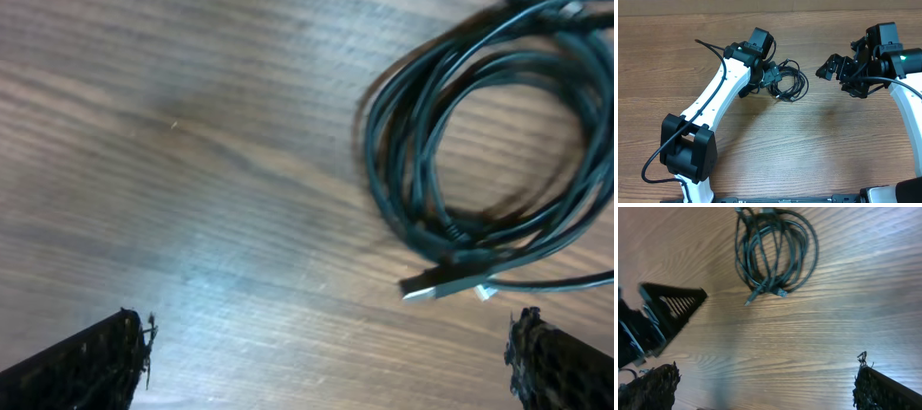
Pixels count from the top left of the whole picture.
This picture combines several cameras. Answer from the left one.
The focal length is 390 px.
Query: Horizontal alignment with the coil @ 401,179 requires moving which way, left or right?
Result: right
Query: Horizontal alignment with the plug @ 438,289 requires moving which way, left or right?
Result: right
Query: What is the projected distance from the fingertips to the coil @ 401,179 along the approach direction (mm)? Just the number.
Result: 117
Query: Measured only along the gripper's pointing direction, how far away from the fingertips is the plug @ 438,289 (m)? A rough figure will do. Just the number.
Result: 0.06
